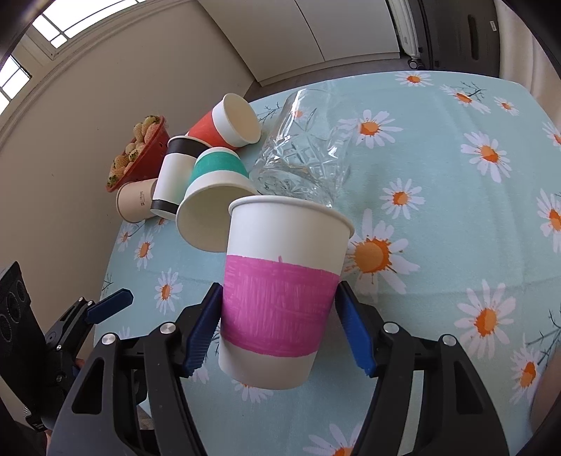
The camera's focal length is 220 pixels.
how far is it the point at x=322, y=255 to the point at x=376, y=198
Report lengths in cm. Use a full sentence.
A straight line from the point at x=322, y=255 to the point at x=376, y=198 would be 9.6 cm long.
Is a pink-banded white paper cup in the frame? Reply YES or NO.
YES.
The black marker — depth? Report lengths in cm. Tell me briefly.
I can't find the black marker in this picture.
